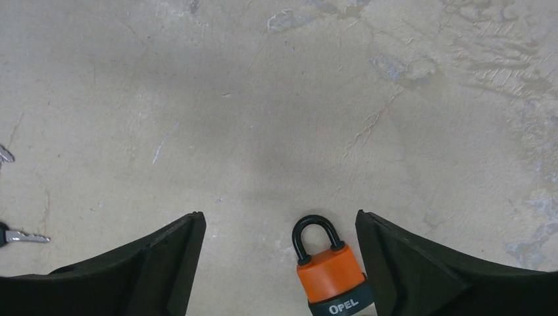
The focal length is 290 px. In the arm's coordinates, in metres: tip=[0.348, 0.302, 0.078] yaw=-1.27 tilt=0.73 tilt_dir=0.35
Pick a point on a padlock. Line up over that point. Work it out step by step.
Padlock: at (337, 289)
Where the gripper would land: (285, 190)
Error right in the picture: about 0.037 m
Error up in the picture: about -0.064 m
Picture right, in the arm's axes = (cos(yaw), sin(yaw)) = (cos(-1.27), sin(-1.27)) = (0.296, -0.955)
Picture up, in the arm's axes = (-sin(yaw), cos(yaw)) = (0.955, 0.296)
Move = error right * picture right + error up * picture up = 0.037 * (0.296, -0.955) + (-0.064) * (0.955, 0.296) = (-0.050, -0.054) m
New position = tip + move = (0.348, 0.302) + (-0.050, -0.054) = (0.298, 0.248) m
Length of the move = sqrt((-0.050)^2 + (-0.054)^2) = 0.074 m
Lined up already (within 0.02 m)? 0.074 >= 0.02, so no
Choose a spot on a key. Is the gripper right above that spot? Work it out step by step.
Key: at (16, 236)
Where the gripper would land: (285, 190)
Error right in the picture: about -0.208 m
Error up in the picture: about -0.038 m
Picture right, in the arm's axes = (cos(yaw), sin(yaw)) = (cos(-1.27), sin(-1.27)) = (0.296, -0.955)
Picture up, in the arm's axes = (-sin(yaw), cos(yaw)) = (0.955, 0.296)
Move = error right * picture right + error up * picture up = -0.208 * (0.296, -0.955) + (-0.038) * (0.955, 0.296) = (-0.098, 0.187) m
New position = tip + move = (0.348, 0.302) + (-0.098, 0.187) = (0.250, 0.489) m
Length of the move = sqrt((-0.098)^2 + 0.187^2) = 0.211 m
Lined up (within 0.02 m)? 0.211 >= 0.02, so no
